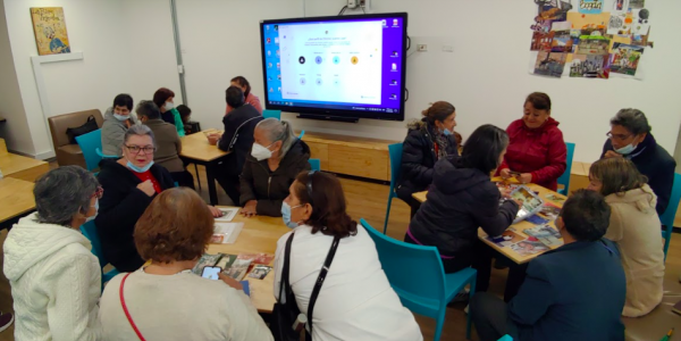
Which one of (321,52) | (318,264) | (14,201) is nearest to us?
(318,264)

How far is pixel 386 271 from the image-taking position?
2.27 metres

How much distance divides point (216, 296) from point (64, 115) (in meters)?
5.54

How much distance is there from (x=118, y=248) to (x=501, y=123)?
4.11 m

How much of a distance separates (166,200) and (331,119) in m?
4.25

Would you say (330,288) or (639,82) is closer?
(330,288)

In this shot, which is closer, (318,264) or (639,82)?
(318,264)

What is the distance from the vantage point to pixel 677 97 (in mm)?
4125

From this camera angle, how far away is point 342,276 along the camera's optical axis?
159 cm

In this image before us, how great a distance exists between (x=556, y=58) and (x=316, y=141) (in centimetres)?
297

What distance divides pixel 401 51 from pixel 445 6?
2.31 feet

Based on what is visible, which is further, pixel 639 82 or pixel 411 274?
pixel 639 82

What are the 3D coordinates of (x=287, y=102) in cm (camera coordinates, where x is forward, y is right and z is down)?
(581, -73, -93)

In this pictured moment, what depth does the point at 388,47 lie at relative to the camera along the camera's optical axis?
16.1ft

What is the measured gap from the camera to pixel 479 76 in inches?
191

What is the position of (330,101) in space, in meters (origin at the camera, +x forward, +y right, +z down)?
(5.53, -0.13, -0.90)

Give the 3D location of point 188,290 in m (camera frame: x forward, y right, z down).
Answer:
(1.38, -0.50, 0.39)

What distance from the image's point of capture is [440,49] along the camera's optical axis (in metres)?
4.95

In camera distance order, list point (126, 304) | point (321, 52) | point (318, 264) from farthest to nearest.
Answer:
point (321, 52), point (318, 264), point (126, 304)

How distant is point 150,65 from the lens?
709 centimetres

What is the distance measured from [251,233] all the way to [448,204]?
3.76 ft

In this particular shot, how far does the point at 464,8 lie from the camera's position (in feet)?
15.4

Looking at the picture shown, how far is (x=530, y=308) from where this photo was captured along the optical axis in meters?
1.86
